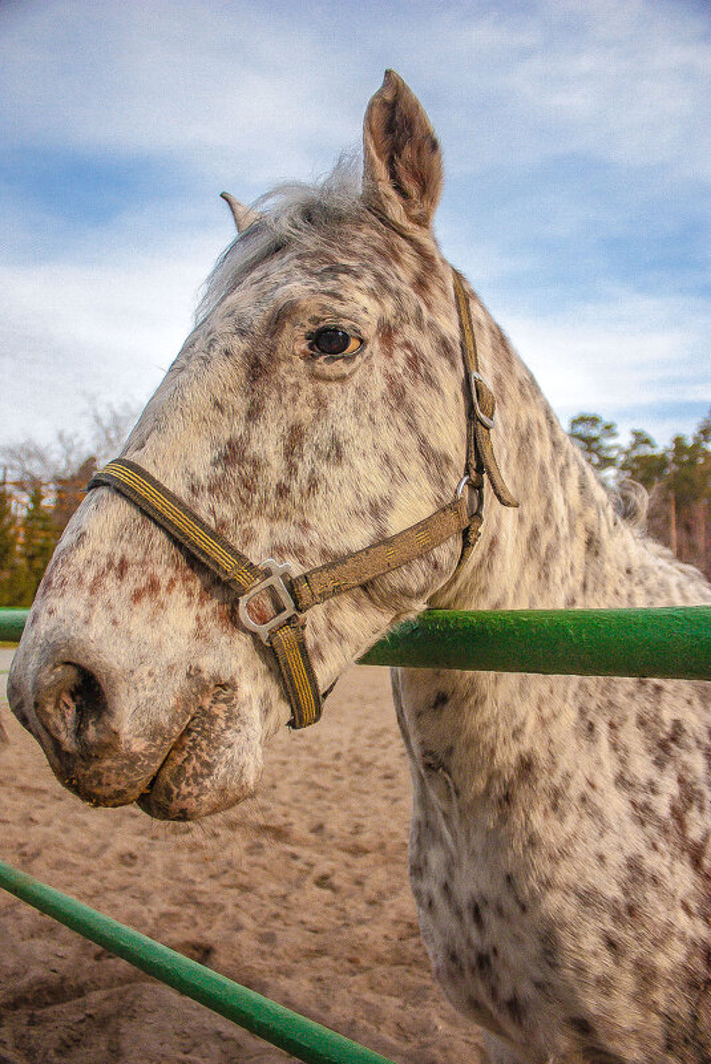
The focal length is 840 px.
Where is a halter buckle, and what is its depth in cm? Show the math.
Pixel: (279, 595)
Opposite edges: (259, 636), (279, 563)
Size in pixels = √((279 - 259)² + (636 - 563)²) = 76 px
Physical size ≈ 5.5 cm
Depth = focal length · physical size / size in pixels = 840 · 5.5 / 76 = 60.8 cm
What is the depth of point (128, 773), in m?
0.559
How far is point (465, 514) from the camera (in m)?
0.711
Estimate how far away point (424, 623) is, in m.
0.692
